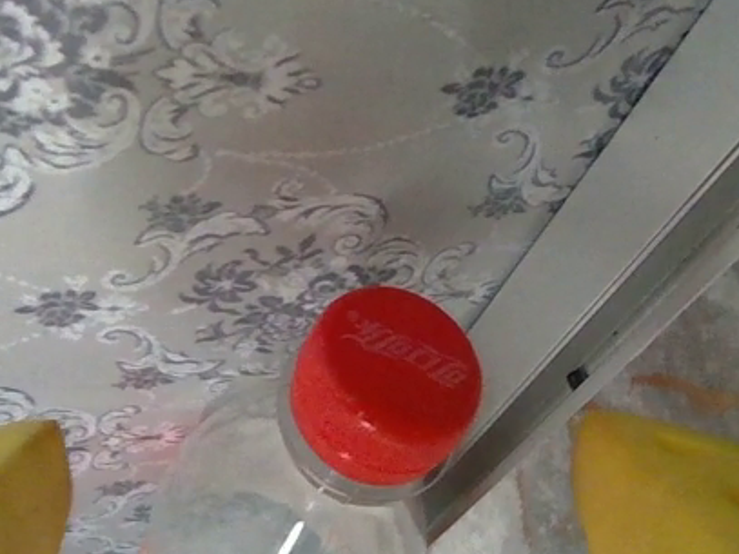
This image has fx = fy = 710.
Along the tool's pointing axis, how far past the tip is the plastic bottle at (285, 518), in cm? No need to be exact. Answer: 4 cm
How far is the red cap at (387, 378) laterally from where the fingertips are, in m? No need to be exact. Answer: 0.01 m to the right
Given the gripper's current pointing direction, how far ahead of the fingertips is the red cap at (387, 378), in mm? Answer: 17 mm
